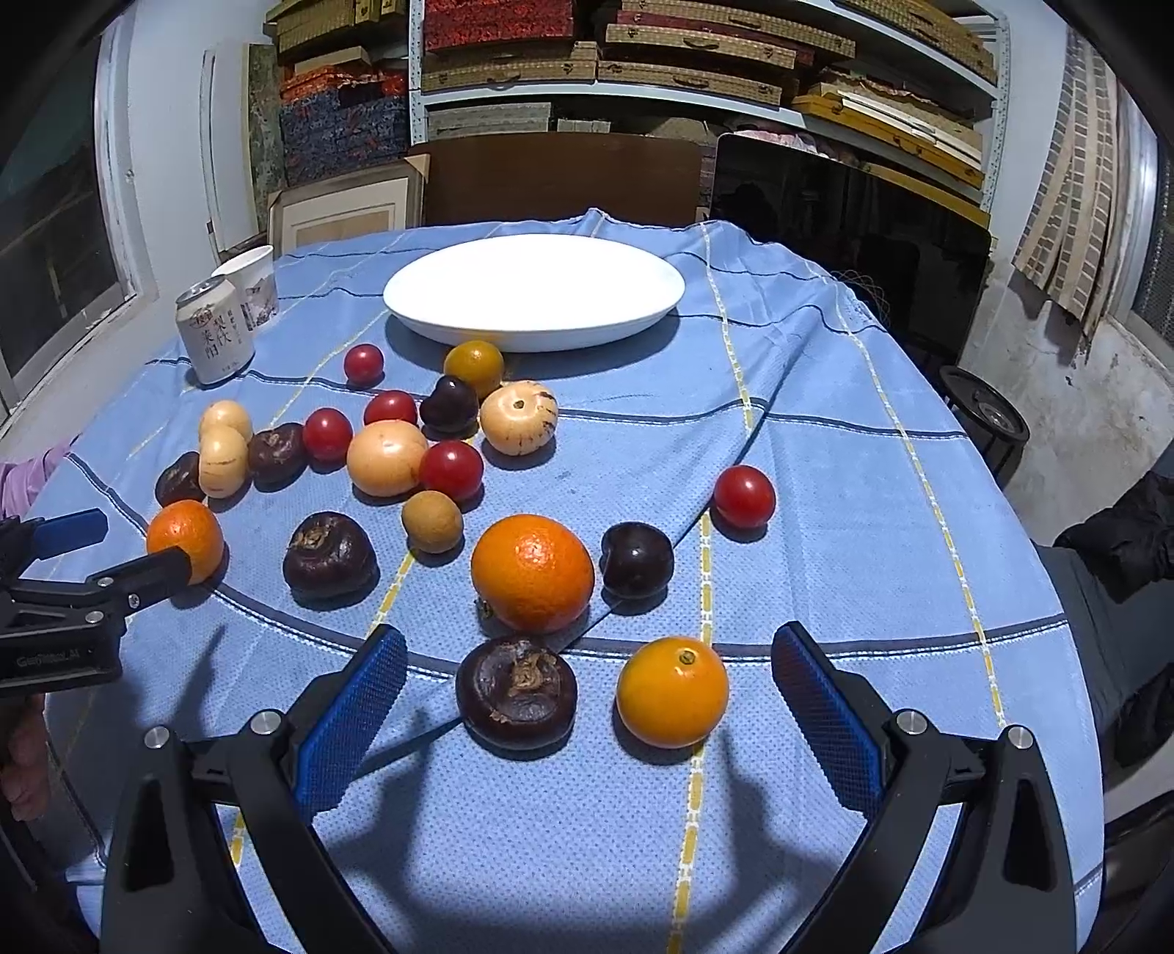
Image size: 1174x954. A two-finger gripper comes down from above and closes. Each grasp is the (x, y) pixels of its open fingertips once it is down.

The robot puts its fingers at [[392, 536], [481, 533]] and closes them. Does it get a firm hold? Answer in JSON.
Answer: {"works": true}

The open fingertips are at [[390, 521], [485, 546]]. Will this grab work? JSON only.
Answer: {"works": true}

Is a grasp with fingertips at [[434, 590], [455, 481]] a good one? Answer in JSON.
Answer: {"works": false, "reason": "misses"}

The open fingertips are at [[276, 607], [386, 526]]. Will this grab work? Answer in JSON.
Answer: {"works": true}

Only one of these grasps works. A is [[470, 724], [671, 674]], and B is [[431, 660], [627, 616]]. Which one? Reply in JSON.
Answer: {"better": "B", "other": "blocked"}

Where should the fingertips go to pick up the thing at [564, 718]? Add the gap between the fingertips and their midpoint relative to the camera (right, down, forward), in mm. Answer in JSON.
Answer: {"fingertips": [[448, 619], [619, 630]], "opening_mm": 64, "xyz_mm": [-21, 46, 160]}

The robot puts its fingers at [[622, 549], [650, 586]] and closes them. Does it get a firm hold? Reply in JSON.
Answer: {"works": false, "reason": "too_narrow"}

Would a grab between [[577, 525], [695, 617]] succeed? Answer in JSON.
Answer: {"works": true}

